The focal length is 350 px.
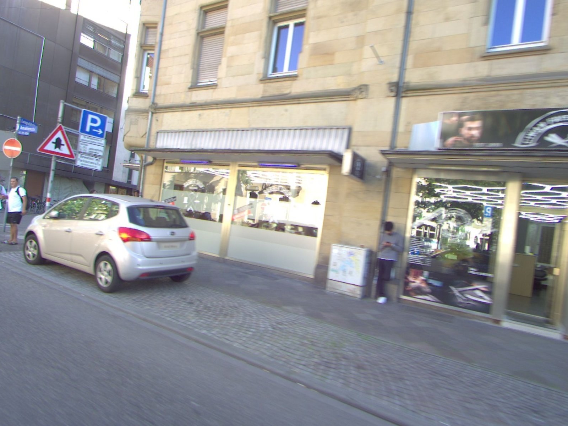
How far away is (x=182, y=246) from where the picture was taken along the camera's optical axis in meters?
6.43

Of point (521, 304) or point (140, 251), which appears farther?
point (521, 304)

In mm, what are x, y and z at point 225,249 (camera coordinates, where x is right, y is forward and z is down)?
(-1673, 10057, 1019)

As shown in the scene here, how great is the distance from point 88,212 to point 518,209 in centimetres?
818

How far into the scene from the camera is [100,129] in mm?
9226

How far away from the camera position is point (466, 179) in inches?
278

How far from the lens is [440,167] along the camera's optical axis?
681 centimetres

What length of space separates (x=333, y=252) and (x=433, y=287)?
2174mm

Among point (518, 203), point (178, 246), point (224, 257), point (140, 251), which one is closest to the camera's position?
point (140, 251)

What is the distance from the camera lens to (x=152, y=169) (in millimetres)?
11959

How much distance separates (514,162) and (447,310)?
298 cm

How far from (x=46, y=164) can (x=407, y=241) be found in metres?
29.6

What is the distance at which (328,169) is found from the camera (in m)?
8.62

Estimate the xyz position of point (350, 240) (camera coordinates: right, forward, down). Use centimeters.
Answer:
(155, 808, 62)

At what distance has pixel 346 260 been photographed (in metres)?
7.71

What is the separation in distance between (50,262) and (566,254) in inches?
413

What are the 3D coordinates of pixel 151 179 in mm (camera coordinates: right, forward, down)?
(-4526, 11952, -1105)

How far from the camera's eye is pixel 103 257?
601 centimetres

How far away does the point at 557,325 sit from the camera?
21.4 ft

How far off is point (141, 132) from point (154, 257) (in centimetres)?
805

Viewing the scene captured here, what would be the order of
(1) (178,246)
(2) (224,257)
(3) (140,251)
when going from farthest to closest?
(2) (224,257) > (1) (178,246) > (3) (140,251)

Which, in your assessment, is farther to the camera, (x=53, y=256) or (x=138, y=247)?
(x=53, y=256)

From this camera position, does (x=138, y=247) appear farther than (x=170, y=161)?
No
